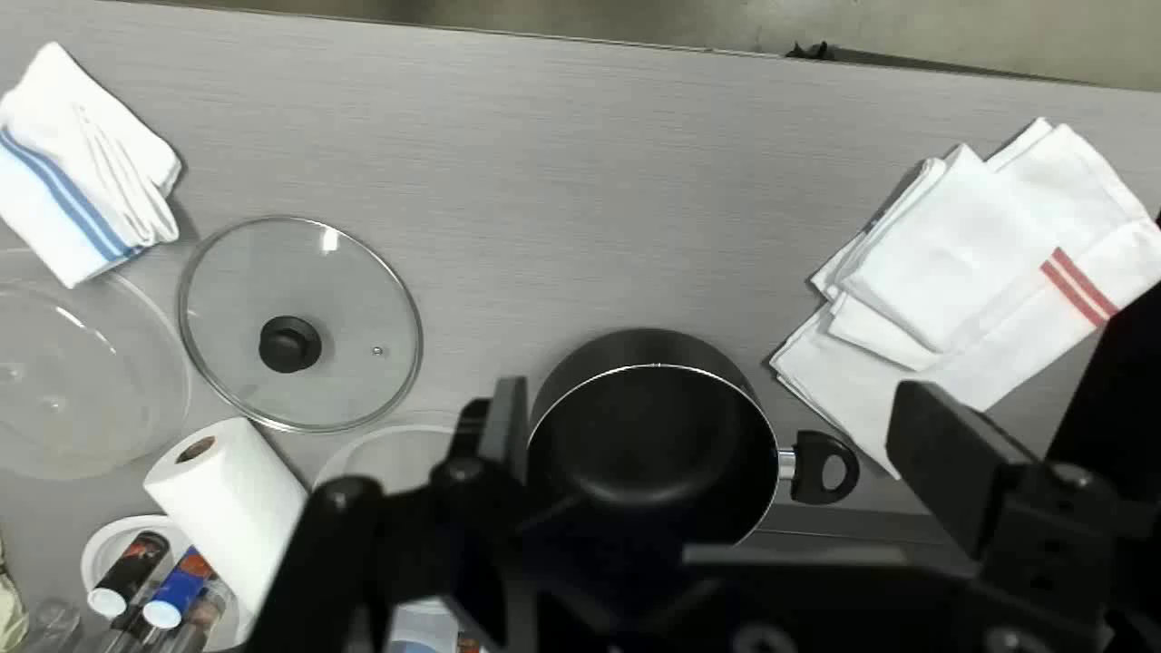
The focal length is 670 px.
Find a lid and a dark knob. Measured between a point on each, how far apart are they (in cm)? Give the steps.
Lid: pixel (296, 307), depth: about 67.6 cm
Dark knob: pixel (287, 341), depth: about 62.8 cm
Difference across the image: about 3.6 cm
Depth difference = 67.6 - 62.8 = 4.8 cm
Distance = sqrt(difference across the image^2 + depth difference^2) = sqrt(3.6^2 + 4.8^2) = 6.0 cm
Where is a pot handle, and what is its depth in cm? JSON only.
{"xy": [816, 447], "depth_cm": 61.8}
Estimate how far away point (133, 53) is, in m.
0.58
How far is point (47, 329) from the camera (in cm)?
64.0
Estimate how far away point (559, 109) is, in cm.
59.7
